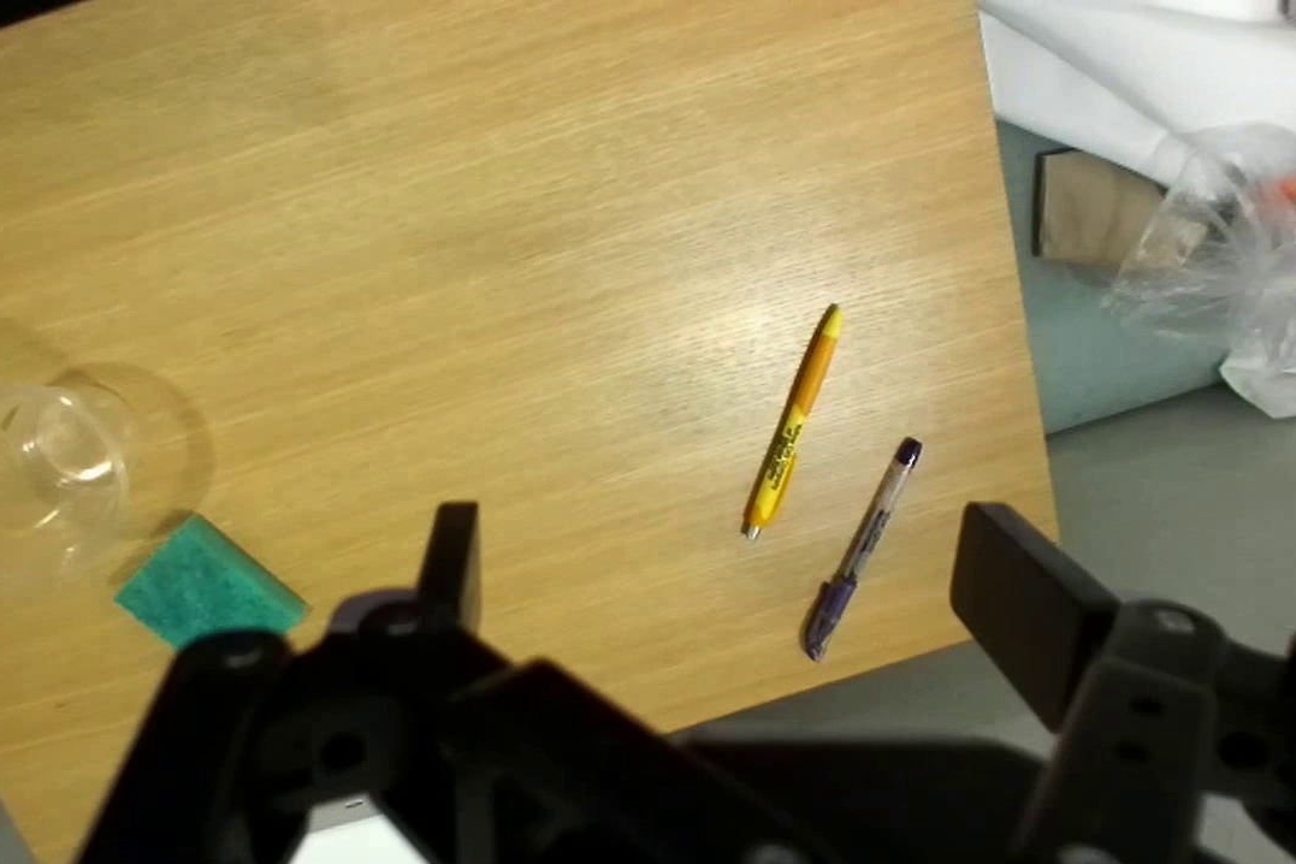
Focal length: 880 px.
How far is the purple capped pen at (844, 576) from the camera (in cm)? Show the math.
Real size ~ 14.2 cm
Edge pixels: (805, 654), (914, 439)
Apparent size = sqrt((914 - 805)**2 + (654 - 439)**2) = 241 px
Distance = focal length * real size / apparent size = 880 * 14.2 / 241 = 51.9 cm
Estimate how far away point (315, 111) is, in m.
0.426
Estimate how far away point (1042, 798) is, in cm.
7.6
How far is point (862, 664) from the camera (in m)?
0.545
